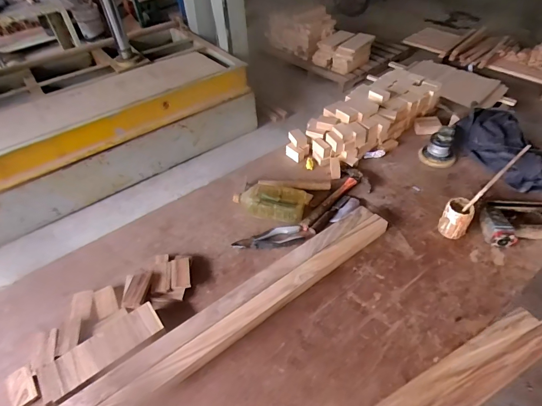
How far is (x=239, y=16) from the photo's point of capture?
2.221m

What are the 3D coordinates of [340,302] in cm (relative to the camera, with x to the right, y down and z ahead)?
(16.5, 23.6, 79.4)

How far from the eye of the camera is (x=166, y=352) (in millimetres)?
698

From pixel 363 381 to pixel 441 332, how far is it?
0.204 m

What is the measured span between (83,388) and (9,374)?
0.188m

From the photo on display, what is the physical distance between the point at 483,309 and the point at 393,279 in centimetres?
19.8

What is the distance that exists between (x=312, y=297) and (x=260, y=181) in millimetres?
432

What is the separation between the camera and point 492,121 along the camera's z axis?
3.635 ft

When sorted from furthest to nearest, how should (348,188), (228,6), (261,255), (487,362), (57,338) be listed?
(228,6), (348,188), (261,255), (57,338), (487,362)

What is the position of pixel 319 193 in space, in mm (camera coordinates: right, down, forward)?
(153, -29, 1052)

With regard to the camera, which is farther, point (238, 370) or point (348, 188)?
point (348, 188)

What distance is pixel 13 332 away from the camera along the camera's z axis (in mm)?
776

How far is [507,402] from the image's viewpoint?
1228 mm

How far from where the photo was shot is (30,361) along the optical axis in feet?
2.313

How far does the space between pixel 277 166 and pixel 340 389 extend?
689 millimetres

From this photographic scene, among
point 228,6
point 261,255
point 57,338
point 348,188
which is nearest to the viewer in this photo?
point 57,338

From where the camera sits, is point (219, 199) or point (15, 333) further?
point (219, 199)

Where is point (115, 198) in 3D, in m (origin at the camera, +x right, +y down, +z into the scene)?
(-1.016, -0.033, 2.193)

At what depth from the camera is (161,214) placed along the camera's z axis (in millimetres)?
1041

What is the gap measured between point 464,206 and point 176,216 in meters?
0.808

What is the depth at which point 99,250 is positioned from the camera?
0.939m

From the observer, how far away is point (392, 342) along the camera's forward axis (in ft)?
2.370

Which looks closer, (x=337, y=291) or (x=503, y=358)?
(x=503, y=358)
